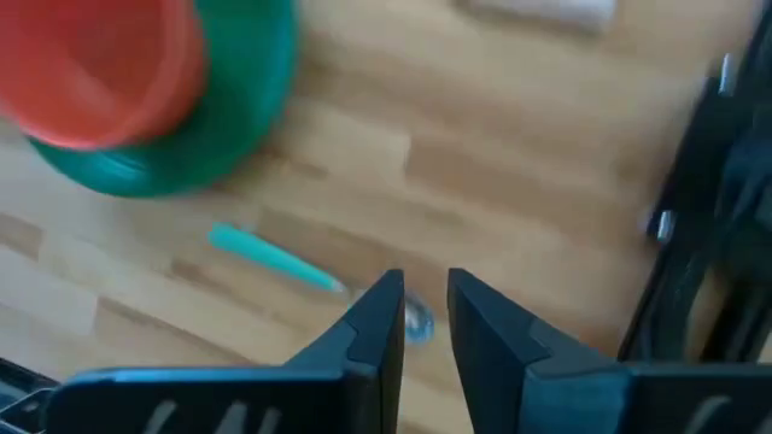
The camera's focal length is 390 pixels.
The forward distance from the fingertips along the gripper's pointing direction to the spoon located at (308, 274) is 18.6 centimetres.
Relative to the end effector, the spoon located at (308, 274) falls on the left.
